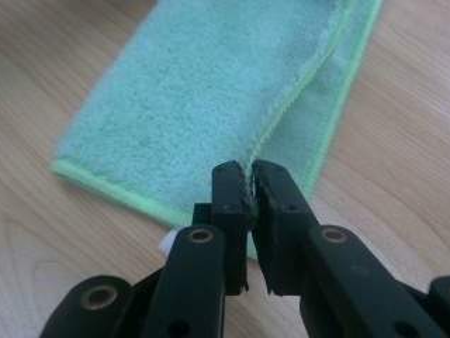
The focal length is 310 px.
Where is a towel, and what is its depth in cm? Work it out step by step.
Location: (221, 88)
Opposite edges: (118, 56), (333, 134)
Size in the image = sqrt((333 - 118)^2 + (134 - 56)^2) = 229 px
Real size ≈ 13.2 cm
Depth = focal length * real size / size in the image = 310 * 13.2 / 229 = 17.9 cm
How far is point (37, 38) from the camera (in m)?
0.20
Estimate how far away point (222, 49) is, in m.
0.18
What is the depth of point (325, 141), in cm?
15.8
